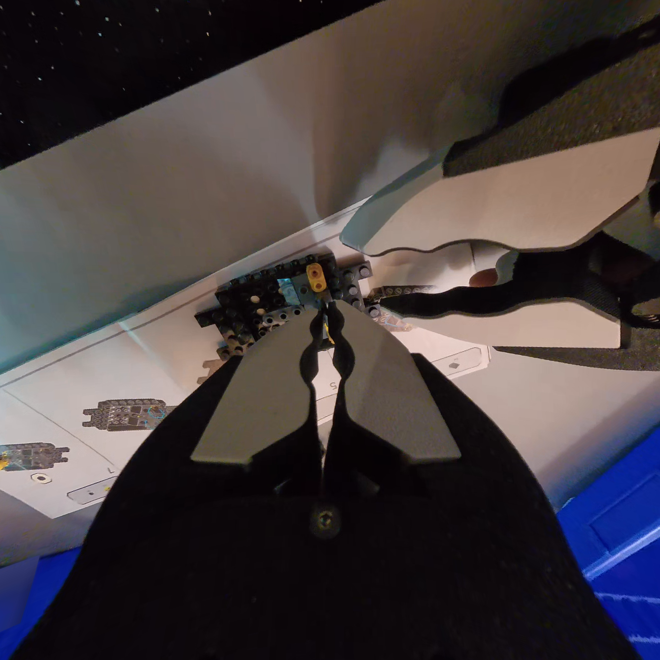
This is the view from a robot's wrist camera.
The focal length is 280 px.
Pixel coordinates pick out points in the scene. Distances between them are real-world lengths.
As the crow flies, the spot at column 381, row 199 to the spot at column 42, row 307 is 181 millimeters.
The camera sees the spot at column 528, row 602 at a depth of 41 millimeters.
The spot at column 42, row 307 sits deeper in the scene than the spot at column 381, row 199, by 53 millimeters.
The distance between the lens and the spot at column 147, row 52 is 101 millimeters.
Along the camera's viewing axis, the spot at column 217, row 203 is 127 millimeters out.
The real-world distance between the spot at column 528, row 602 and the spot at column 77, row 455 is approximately 276 millimeters.
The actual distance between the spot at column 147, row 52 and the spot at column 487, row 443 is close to 170 millimeters.
